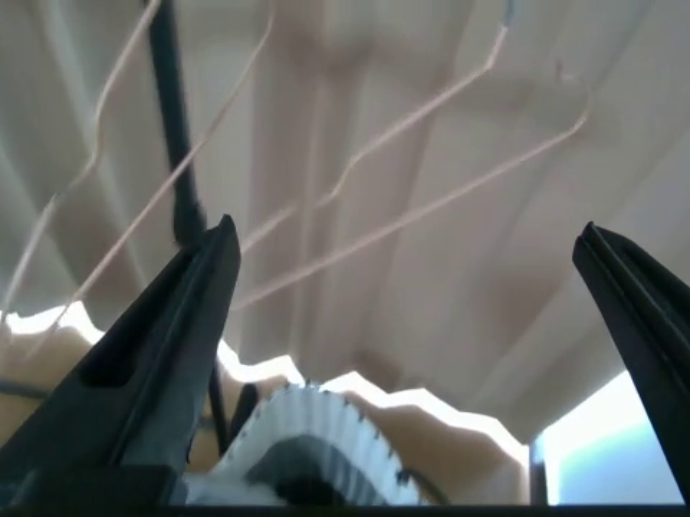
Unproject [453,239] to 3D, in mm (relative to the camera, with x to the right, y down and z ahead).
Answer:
(191, -35, 811)

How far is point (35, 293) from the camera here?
1.067 metres

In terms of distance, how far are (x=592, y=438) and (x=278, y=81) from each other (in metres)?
0.924

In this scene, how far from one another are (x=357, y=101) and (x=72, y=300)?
0.818 m

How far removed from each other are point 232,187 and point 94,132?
0.206 meters

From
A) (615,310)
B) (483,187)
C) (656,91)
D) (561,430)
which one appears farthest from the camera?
(561,430)

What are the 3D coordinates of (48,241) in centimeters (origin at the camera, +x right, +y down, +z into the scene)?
(-54.8, -3.1, 90.2)

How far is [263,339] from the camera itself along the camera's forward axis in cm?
113.2

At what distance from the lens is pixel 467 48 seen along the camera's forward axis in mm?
543

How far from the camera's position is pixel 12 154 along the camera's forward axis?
719 mm

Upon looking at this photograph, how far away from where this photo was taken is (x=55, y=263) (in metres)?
0.963

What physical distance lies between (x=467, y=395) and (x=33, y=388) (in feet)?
3.337

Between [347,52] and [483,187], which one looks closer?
[347,52]

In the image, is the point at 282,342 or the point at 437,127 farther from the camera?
the point at 282,342

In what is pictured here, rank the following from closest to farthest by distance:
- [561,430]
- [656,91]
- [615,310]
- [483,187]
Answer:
[615,310] → [656,91] → [483,187] → [561,430]

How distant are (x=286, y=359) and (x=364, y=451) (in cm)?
50.8

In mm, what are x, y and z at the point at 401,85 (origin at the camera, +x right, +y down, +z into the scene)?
(73, -220, 589)

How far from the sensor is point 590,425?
3.156 ft

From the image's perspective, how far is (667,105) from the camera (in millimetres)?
568

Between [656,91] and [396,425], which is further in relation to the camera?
[396,425]

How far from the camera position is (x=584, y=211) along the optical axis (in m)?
0.721

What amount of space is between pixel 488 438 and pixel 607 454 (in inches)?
13.72

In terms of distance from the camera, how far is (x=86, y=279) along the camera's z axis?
981 mm
